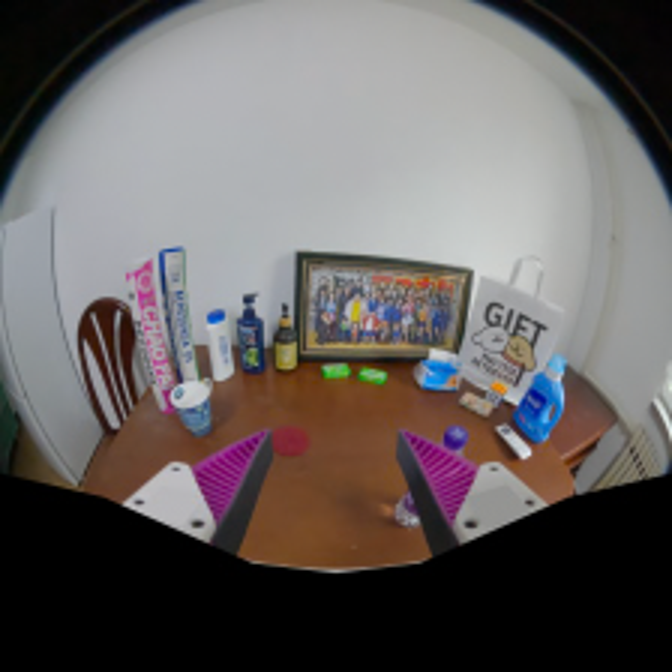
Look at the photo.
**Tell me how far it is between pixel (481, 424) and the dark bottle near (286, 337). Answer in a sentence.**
They're about 60.9 cm apart.

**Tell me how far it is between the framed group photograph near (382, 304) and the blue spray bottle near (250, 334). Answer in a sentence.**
They're about 42.3 cm apart.

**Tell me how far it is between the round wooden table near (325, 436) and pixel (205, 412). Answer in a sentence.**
They're about 27.5 cm apart.

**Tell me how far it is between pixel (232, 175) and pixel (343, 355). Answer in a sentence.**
They're about 69.4 cm apart.

